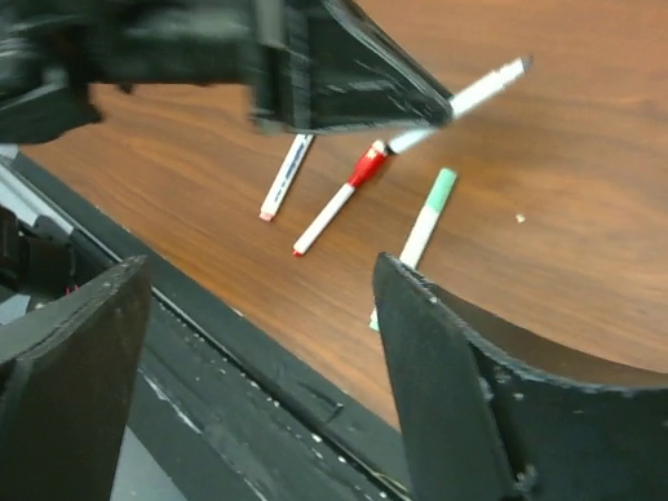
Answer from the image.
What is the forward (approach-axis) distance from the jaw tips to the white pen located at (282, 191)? Close to 0.206 meters.
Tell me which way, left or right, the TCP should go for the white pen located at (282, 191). Looks like right.
